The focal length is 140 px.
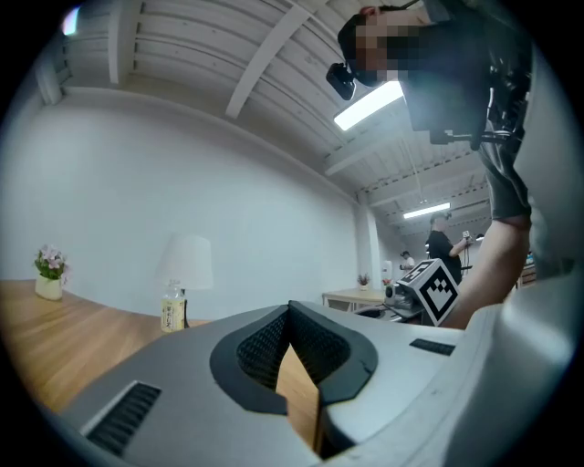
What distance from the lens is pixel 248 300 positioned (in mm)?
1101

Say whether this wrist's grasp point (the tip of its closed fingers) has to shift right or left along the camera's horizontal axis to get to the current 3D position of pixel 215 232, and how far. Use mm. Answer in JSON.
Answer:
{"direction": "left", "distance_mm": 636}

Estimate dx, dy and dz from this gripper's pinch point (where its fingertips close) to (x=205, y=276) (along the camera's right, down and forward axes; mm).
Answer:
(-268, 86, 261)

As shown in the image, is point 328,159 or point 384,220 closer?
point 328,159

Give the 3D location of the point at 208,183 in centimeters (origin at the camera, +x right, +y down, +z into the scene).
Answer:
(-73.9, -42.9, 109.4)

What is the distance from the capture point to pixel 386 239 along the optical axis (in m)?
3.237

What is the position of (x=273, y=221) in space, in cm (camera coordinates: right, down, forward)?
(-18.1, -10.6, 140.6)

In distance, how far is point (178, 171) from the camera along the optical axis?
948 mm

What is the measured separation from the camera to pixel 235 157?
1.282m

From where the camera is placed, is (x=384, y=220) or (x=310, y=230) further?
(x=384, y=220)

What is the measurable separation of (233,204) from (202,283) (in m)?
0.970

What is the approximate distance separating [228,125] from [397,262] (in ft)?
16.706

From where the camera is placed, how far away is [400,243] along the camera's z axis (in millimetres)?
4042

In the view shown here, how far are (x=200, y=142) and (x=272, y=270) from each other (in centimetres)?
146.7

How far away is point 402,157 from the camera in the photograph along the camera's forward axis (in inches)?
64.86

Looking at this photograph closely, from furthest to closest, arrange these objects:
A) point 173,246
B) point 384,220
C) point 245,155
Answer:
point 384,220
point 245,155
point 173,246

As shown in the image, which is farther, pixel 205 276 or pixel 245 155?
pixel 245 155

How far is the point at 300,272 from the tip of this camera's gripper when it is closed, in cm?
143.6

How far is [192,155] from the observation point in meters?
1.030

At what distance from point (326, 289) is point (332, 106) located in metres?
2.193

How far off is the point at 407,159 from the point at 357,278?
214.5cm

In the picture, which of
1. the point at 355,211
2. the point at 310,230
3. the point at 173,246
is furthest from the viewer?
the point at 355,211

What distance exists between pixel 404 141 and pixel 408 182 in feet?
2.928

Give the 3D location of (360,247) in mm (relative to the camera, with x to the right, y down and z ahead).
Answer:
(1250, 290, 2292)

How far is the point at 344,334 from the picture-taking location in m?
0.068

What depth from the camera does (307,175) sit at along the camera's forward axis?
1865 millimetres

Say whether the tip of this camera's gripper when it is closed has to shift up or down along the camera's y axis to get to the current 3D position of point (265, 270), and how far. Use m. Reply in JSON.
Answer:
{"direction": "down", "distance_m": 0.315}
